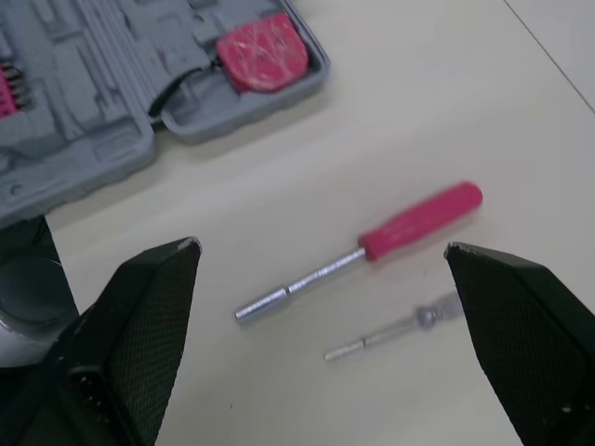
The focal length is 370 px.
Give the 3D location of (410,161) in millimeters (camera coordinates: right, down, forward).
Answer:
(81, -46, 256)

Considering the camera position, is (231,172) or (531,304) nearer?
(531,304)

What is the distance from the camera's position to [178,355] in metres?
0.08

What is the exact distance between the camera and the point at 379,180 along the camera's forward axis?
0.25m

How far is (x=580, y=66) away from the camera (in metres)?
0.29

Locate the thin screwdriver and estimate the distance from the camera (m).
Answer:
(401, 327), 0.226 m

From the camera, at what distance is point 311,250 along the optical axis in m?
0.23

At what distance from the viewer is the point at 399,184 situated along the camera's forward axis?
0.25 metres

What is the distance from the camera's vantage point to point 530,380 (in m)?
0.07

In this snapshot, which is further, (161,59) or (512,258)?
(161,59)

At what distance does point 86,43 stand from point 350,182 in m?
0.20

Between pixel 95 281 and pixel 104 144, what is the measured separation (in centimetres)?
8.8

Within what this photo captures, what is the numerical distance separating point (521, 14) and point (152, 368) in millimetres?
382

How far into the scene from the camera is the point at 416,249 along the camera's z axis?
0.24 meters

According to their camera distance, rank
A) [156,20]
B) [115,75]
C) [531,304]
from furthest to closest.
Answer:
[156,20]
[115,75]
[531,304]

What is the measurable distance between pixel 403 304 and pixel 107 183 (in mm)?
207

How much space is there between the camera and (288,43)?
24.9cm

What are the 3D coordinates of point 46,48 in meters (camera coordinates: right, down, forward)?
(-0.176, -0.125, 0.255)
